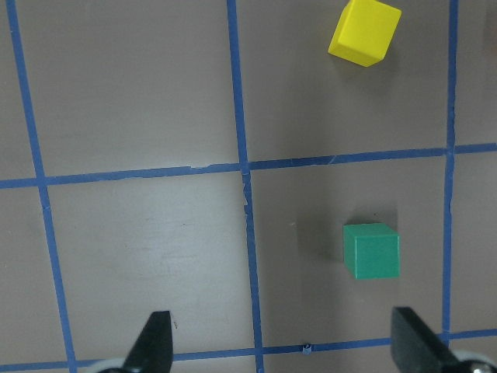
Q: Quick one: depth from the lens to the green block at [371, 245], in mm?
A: About 387 millimetres from the camera.
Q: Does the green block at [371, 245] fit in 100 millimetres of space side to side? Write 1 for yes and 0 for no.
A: 1
